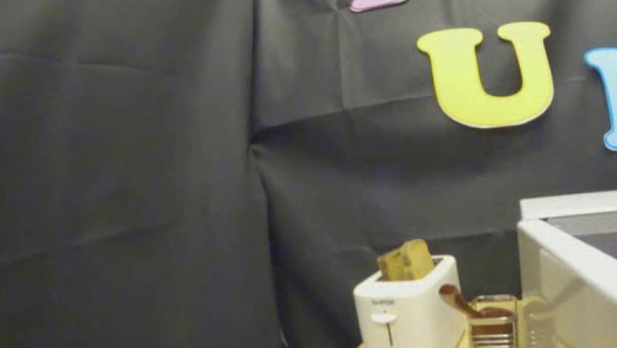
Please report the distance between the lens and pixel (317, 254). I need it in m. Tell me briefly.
Approximately 0.99 meters.

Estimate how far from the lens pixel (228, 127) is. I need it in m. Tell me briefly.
Its depth is about 1.00 meters.

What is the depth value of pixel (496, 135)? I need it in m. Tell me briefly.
Estimated at 0.83 meters.

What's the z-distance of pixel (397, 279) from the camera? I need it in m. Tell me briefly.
The camera is 0.60 meters from pixel (397, 279).

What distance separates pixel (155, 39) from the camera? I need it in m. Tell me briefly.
The depth is 0.88 meters.

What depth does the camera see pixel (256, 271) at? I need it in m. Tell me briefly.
Somewhere near 0.95 meters.

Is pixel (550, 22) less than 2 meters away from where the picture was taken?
yes

